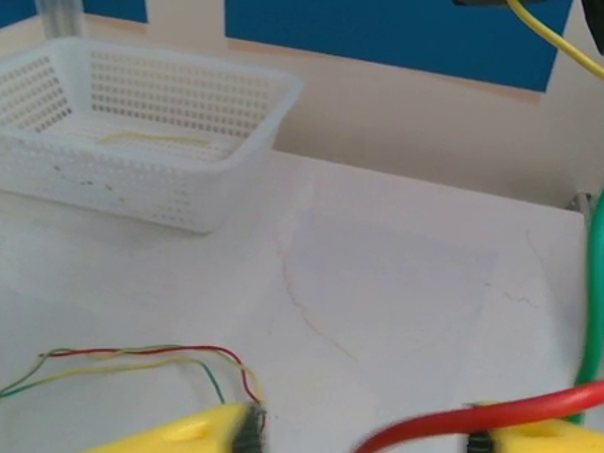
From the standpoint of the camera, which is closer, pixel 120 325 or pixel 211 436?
pixel 211 436

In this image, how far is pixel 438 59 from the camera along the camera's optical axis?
2.205 feet

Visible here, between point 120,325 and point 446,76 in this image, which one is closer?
point 120,325

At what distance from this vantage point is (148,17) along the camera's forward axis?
2.501 ft

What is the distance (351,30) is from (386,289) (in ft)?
1.108

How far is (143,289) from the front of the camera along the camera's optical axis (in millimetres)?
527

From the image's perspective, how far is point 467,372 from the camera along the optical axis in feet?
1.504

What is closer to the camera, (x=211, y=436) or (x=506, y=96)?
(x=211, y=436)

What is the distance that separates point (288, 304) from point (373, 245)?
12.8cm

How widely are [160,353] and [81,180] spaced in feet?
0.699

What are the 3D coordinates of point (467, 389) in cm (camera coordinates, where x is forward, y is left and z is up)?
(44.3, -13.4, -13.2)

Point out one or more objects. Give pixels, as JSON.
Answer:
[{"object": "red cable", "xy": [495, 418]}]

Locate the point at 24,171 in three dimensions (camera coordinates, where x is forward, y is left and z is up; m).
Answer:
(0.596, 0.282, 0.056)

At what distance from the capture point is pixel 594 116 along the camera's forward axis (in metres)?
0.650

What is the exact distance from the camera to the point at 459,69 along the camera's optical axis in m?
0.670

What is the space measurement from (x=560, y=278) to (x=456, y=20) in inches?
12.55

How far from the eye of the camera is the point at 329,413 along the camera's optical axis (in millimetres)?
424

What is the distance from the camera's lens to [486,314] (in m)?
0.514
